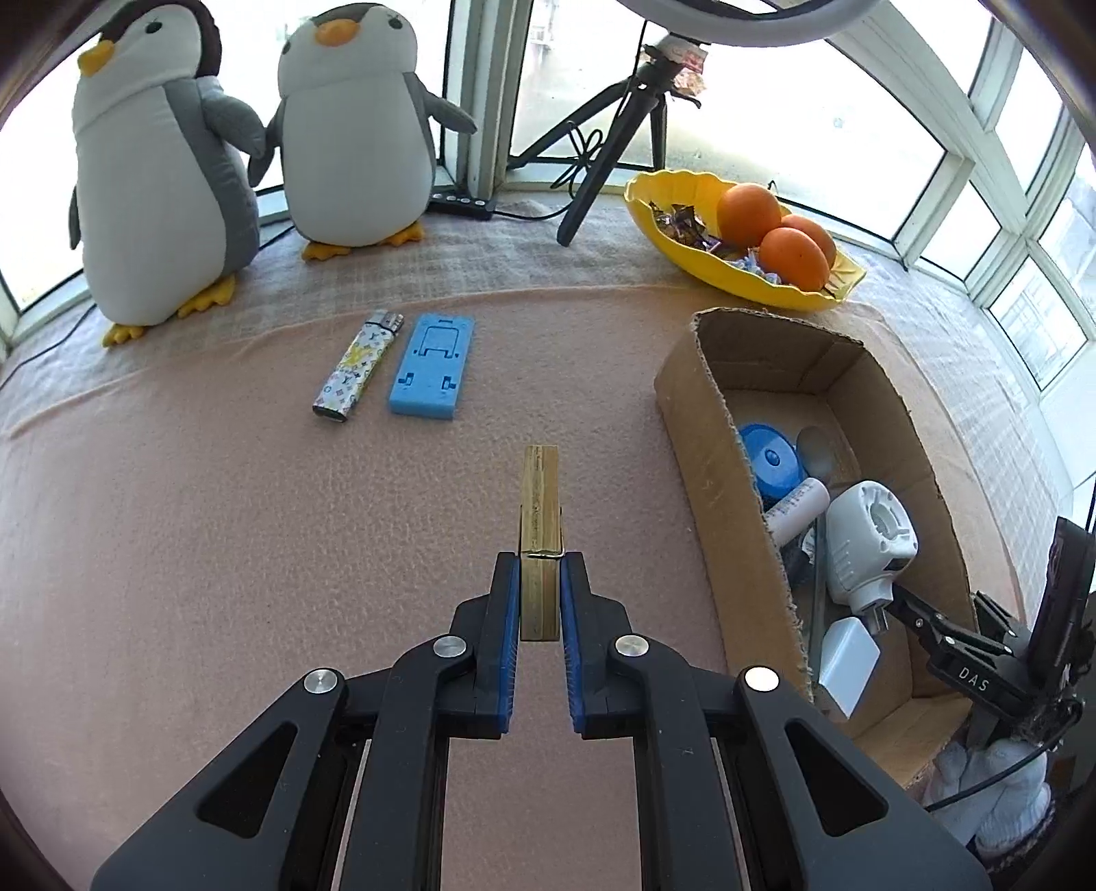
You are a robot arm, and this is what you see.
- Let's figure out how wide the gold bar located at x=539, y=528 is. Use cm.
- 1.3 centimetres
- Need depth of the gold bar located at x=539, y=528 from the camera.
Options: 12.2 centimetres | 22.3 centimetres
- 12.2 centimetres
